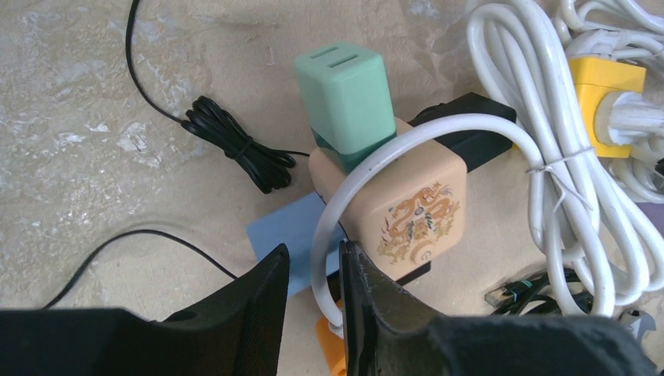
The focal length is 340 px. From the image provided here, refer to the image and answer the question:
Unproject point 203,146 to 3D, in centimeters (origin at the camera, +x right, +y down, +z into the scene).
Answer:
(-7.3, -2.5, 18.5)

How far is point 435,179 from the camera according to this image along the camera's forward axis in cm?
13.9

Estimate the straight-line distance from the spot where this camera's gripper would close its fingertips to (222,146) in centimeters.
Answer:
7.9

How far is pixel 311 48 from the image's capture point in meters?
0.195

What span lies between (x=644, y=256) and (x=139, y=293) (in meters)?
0.257

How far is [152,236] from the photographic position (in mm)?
183

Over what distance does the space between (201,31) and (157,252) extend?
0.121 metres

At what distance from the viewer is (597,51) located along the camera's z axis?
22.6 cm

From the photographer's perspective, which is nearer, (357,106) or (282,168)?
(357,106)

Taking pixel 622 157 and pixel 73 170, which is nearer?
pixel 73 170

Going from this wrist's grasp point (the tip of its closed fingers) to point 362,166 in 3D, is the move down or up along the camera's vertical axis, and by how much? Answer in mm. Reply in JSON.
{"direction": "up", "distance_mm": 34}

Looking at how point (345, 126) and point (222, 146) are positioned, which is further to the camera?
point (222, 146)

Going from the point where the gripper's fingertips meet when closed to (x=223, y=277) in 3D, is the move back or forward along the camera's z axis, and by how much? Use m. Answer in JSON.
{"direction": "forward", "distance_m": 0.053}

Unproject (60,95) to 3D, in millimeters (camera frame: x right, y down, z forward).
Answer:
(-132, -45, 158)

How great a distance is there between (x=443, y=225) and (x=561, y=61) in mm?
96

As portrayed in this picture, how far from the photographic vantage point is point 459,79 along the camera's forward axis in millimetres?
235

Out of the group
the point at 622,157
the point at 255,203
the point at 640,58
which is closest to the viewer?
the point at 255,203

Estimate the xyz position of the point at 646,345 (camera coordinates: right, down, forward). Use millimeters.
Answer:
(364, 182, 393)

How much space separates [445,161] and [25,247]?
204mm

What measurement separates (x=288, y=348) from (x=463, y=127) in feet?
0.589

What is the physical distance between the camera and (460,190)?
0.150 meters

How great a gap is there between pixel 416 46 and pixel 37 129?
0.214m

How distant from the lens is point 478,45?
0.612 feet

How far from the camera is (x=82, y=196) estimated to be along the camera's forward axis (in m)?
0.169

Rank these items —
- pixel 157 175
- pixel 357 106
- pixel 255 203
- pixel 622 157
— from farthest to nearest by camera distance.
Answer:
pixel 622 157 → pixel 255 203 → pixel 157 175 → pixel 357 106

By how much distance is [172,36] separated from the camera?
17.0 centimetres

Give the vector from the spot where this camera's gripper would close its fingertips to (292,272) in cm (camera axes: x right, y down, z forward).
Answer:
(-1.2, 1.2, 0.0)
